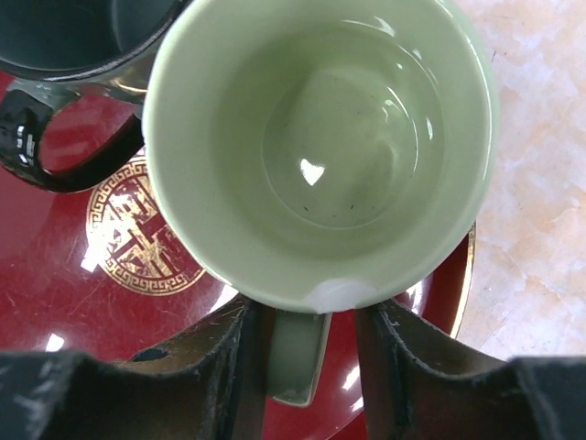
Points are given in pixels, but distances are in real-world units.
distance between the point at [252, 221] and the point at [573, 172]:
14.4 cm.
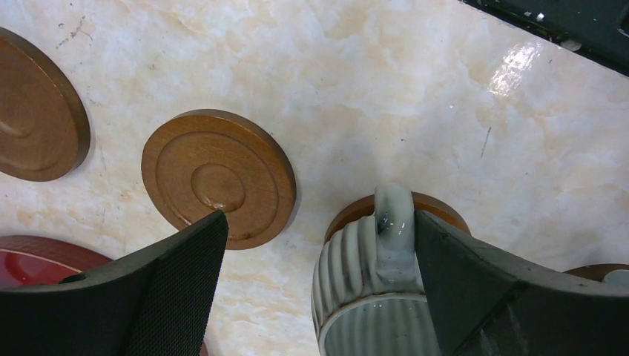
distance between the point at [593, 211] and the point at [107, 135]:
33.3 cm.
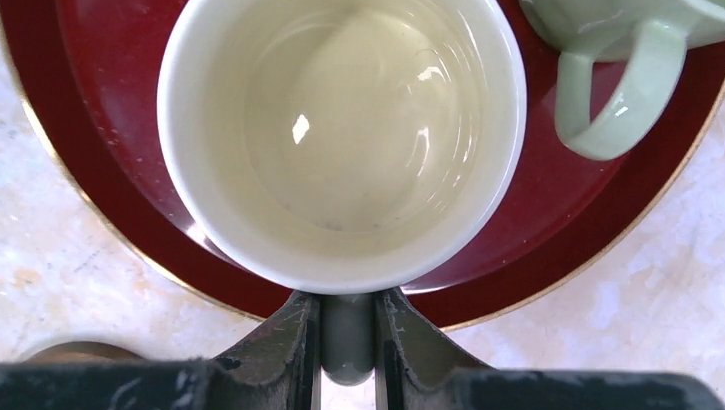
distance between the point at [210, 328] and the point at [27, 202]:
11.0 cm.
